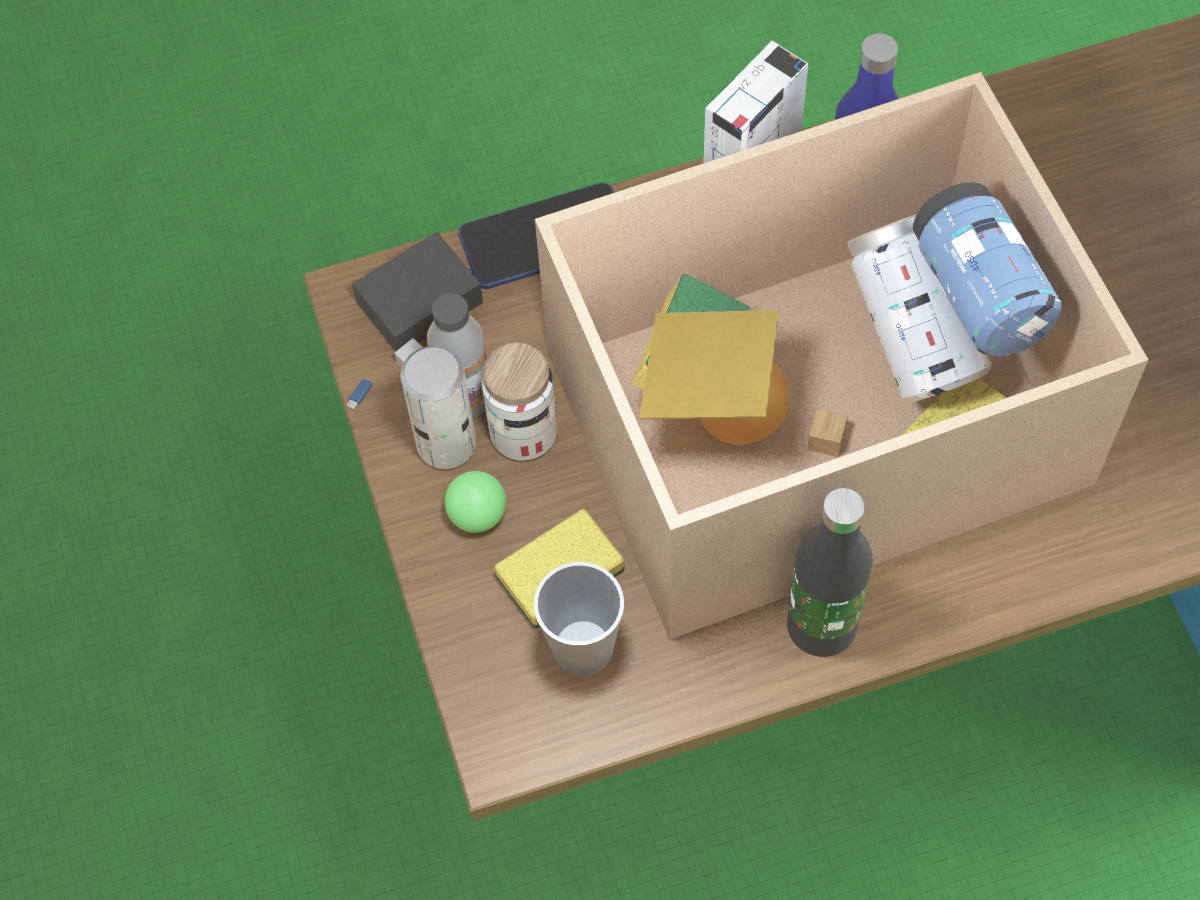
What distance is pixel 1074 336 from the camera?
168.7 cm

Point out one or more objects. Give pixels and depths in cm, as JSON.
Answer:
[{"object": "cup", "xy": [580, 615], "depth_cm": 172.2}, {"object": "jar", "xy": [913, 314], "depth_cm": 171.8}]

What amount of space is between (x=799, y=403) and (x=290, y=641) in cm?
106.3

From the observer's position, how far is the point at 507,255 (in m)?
1.896

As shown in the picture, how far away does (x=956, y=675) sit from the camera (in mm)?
2615

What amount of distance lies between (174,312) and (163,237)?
13.0cm

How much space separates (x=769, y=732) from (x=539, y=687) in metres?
0.932

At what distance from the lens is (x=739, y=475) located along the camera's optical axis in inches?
70.50

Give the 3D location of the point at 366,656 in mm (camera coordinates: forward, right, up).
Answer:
(2649, -304, -269)

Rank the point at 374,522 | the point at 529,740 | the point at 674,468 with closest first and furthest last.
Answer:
the point at 529,740
the point at 674,468
the point at 374,522

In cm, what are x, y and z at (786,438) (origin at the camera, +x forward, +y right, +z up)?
(180.6, 16.5, 1.0)

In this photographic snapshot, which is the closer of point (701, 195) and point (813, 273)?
point (701, 195)

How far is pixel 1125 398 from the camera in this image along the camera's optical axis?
163.6 centimetres

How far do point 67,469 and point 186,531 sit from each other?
7.76 inches

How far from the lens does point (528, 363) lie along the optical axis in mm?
1718

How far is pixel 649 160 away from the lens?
9.825 feet

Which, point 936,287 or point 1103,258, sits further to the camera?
point 1103,258

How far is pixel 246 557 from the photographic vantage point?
8.917 feet
